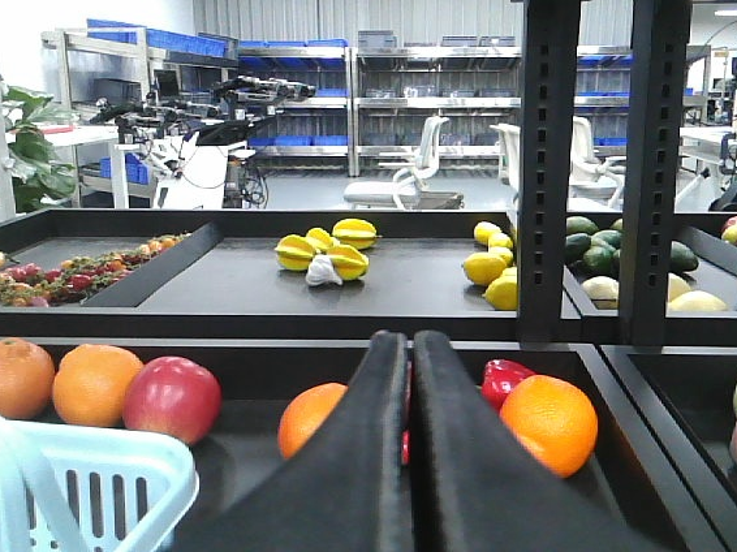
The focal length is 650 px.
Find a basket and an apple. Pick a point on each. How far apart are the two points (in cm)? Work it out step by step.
Basket: pixel (112, 490), depth ≈ 42.3 cm
Apple: pixel (172, 399), depth ≈ 64.3 cm
Difference in the image plane ≈ 4.3 cm
Depth difference = 64.3 - 42.3 = 22.0 cm
Total distance = √(difference in the image plane² + depth difference²) = √(4.3² + 22.0²) = 22.4 cm
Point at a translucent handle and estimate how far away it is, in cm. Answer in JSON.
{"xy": [37, 470], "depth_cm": 37.2}
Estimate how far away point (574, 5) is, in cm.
71.6
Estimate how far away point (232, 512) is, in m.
0.066
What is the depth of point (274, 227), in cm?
156.7
